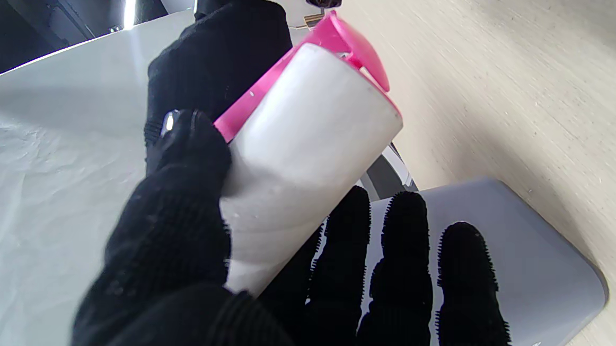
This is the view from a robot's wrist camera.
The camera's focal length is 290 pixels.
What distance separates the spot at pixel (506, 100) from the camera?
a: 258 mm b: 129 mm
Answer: a
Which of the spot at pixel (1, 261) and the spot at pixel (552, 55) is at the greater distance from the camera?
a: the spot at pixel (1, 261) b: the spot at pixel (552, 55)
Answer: a
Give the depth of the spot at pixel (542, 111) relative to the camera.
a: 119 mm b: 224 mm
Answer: b
